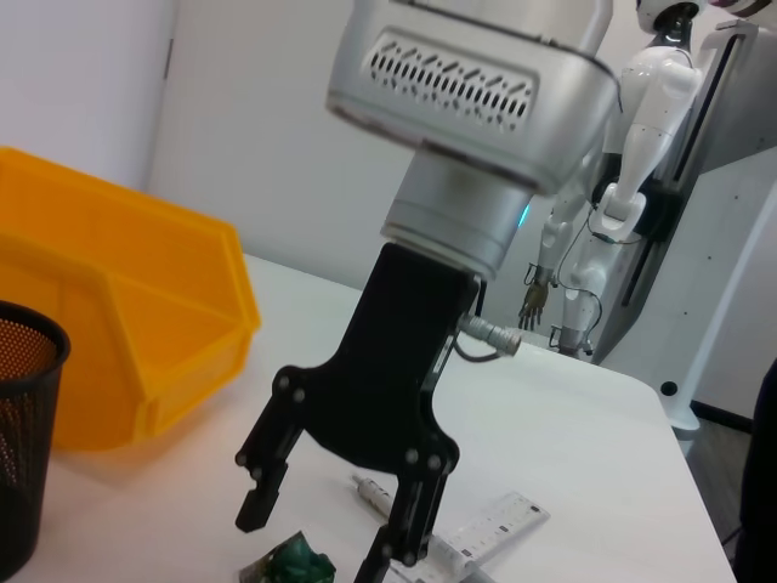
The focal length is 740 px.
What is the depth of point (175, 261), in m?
0.51
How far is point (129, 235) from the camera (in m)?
0.51
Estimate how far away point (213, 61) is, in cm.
82.9
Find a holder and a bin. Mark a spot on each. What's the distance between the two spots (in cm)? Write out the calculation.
Holder: pixel (18, 425), depth ~ 30.2 cm
Bin: pixel (123, 329), depth ~ 38.0 cm
Gap in the image plane ~ 3.8 cm
Depth gap = 38.0 - 30.2 = 7.8 cm
Total distance = sqrt(gap in the image plane**2 + depth gap**2) = sqrt(3.8**2 + 7.8**2) = 8.7 cm
